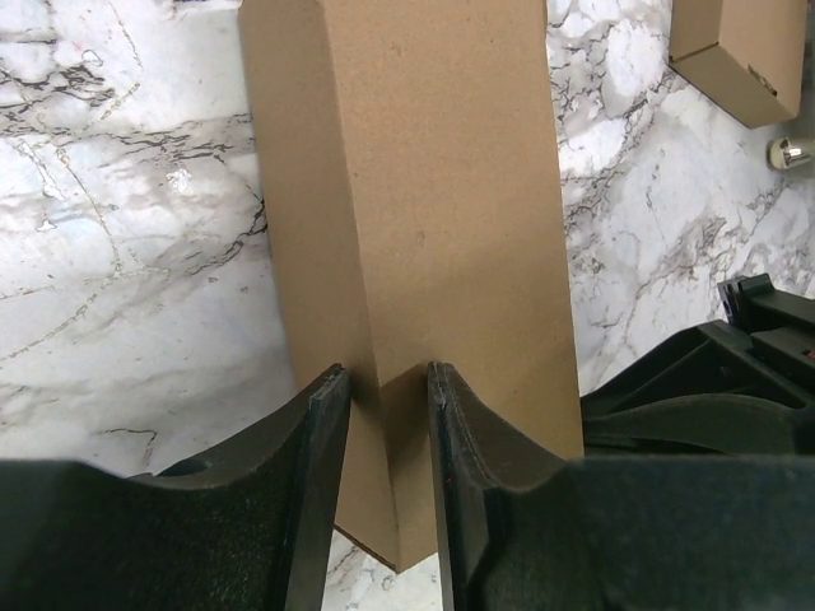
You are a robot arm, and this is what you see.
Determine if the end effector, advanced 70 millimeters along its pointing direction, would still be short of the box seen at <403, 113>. No
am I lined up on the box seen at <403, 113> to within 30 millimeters No
